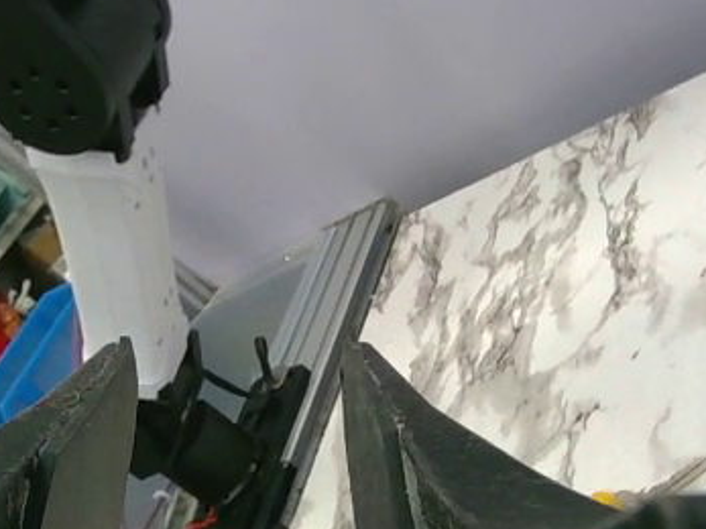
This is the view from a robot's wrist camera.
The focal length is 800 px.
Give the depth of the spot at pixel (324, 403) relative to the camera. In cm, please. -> 61.0 cm
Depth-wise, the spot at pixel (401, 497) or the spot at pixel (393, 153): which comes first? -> The spot at pixel (401, 497)
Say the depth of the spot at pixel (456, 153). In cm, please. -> 68.8 cm
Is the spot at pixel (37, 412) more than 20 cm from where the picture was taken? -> No
